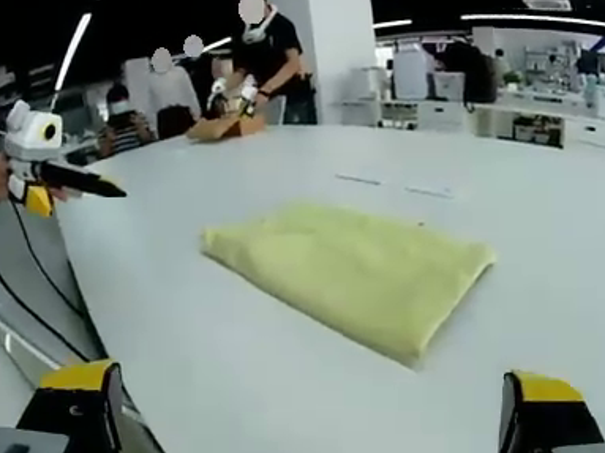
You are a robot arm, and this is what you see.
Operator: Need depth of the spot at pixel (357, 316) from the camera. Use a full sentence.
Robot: The scene depth at the spot at pixel (357, 316) is 31.4 centimetres.
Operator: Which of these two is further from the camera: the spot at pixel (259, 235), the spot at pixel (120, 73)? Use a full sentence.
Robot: In terms of distance to the camera, between the spot at pixel (259, 235) and the spot at pixel (120, 73) the larger belongs to the spot at pixel (120, 73).
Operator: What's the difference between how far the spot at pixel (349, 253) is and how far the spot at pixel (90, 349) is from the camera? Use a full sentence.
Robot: The additional distance from the camera to the spot at pixel (349, 253), beyond the spot at pixel (90, 349), is 11.9 centimetres.
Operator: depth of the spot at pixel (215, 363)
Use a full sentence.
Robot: The spot at pixel (215, 363) has a depth from the camera of 27.4 centimetres.
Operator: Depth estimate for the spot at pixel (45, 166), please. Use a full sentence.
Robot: Along the camera's viewing axis, the spot at pixel (45, 166) is 33.5 centimetres out.
